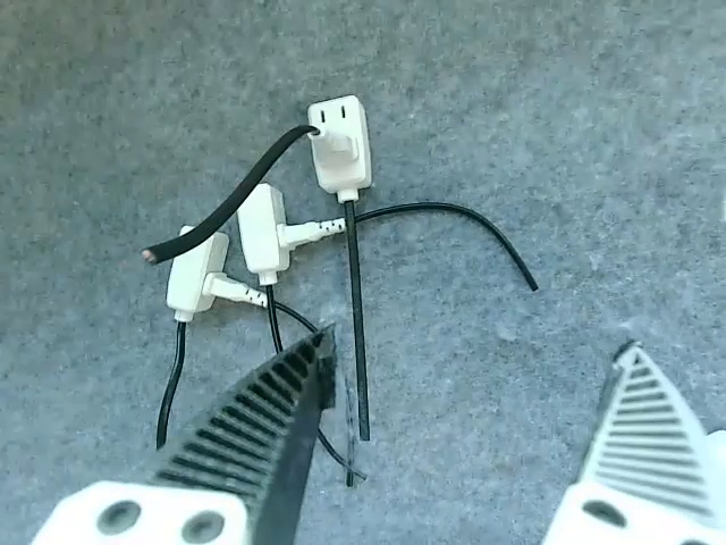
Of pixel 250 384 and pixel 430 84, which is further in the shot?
pixel 430 84

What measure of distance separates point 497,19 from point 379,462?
0.259m

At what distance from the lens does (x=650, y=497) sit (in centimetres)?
7.6

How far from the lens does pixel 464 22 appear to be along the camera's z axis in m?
0.286

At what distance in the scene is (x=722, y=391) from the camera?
0.854ft

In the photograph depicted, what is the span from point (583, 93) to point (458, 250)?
105 millimetres

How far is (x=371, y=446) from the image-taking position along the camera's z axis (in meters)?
0.302

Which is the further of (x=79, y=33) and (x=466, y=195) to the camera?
(x=79, y=33)

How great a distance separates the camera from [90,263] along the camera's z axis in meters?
0.343

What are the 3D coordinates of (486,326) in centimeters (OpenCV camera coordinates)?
(6.9, 3.0, 28.6)

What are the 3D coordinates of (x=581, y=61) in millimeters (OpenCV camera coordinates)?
(116, -112, 273)

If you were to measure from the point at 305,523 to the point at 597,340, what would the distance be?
0.201 metres

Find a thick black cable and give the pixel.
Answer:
(228, 216)

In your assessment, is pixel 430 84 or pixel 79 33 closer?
pixel 430 84

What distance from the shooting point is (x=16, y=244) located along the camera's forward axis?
1.170 feet

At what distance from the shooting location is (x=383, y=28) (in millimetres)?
297

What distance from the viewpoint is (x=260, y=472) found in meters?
0.085

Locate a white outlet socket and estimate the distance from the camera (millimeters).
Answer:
[342,143], 272 millimeters

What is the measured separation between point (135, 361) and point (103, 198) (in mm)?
110
